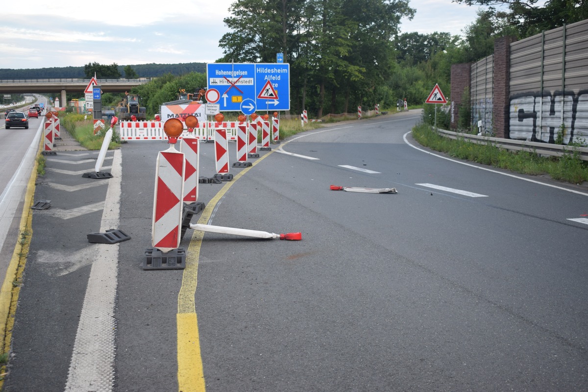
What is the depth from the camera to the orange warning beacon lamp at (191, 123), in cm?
776.6
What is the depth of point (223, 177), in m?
12.781
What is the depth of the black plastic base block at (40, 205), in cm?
924.2
